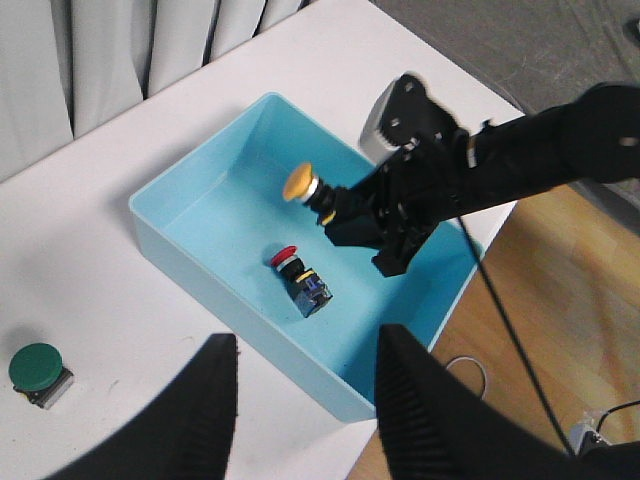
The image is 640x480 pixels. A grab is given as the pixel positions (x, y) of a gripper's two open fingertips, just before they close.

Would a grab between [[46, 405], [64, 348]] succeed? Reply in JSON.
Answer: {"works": true}

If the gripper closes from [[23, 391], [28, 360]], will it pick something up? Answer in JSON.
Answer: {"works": false, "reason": "too_narrow"}

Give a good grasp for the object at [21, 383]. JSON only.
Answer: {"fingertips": [[5, 397], [74, 352]]}

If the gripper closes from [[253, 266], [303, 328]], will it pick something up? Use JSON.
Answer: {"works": false, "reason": "slips"}

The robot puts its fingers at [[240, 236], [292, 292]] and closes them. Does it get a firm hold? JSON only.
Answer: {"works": false, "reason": "finger_hits_object"}

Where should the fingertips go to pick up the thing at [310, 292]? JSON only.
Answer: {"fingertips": [[271, 295], [320, 270]]}

